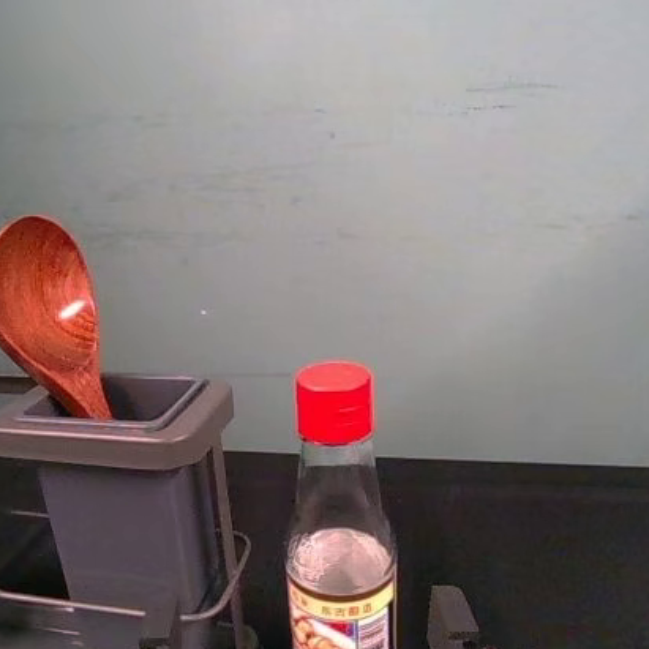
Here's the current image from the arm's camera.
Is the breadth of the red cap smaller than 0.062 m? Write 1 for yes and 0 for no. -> 1
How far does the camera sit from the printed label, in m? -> 0.248 m
